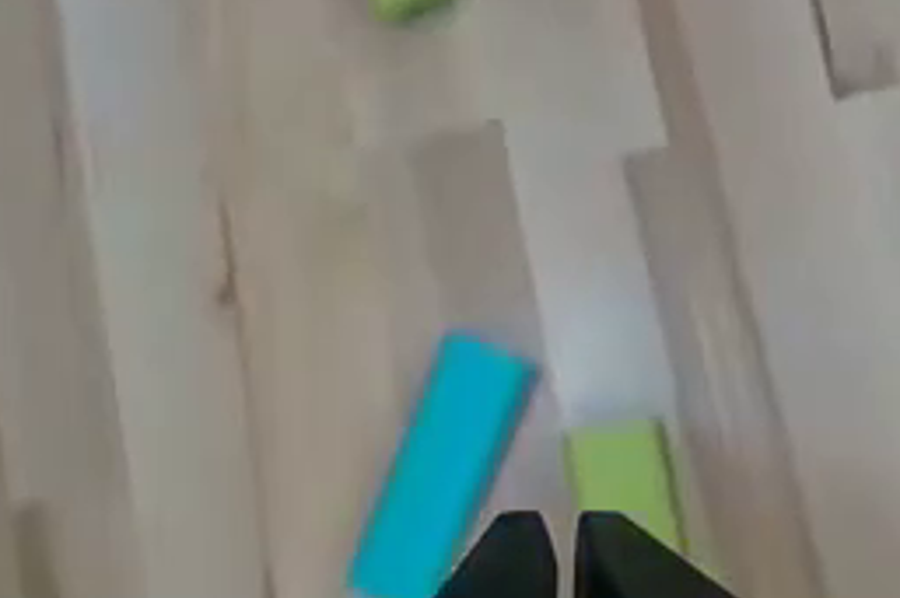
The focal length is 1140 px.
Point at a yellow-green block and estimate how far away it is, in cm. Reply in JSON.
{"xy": [614, 452], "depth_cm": 29.3}
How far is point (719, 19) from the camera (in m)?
0.306
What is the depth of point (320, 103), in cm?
33.7
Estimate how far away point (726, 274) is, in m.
0.302
